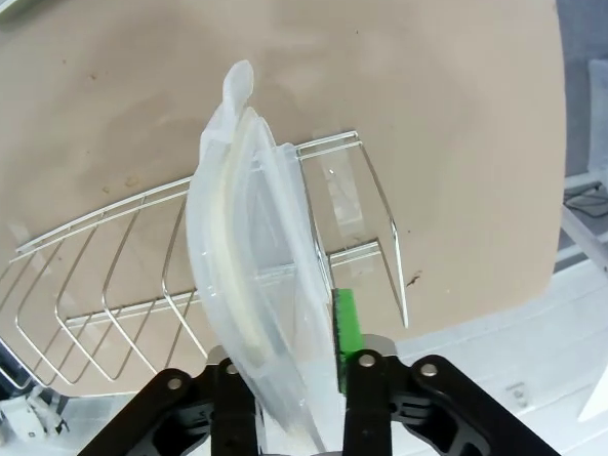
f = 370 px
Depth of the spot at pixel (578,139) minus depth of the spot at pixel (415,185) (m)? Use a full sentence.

Behind the spot at pixel (415,185), at a greater camera distance, sits the spot at pixel (578,139), by 0.907 metres.

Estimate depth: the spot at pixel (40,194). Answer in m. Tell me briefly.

The depth of the spot at pixel (40,194) is 0.237 metres.

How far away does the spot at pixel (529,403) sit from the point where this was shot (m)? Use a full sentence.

The z-distance from the camera to the spot at pixel (529,403) is 1.043 metres.

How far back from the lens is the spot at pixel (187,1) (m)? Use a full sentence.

The distance from the camera to the spot at pixel (187,1) is 0.180 metres.

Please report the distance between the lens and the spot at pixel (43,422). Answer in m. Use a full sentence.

The image puts the spot at pixel (43,422) at a depth of 1.218 metres.

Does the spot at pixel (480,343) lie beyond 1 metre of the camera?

yes

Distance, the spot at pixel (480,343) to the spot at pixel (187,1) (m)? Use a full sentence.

distance from the spot at pixel (480,343) to the spot at pixel (187,1) is roughly 1.508 metres

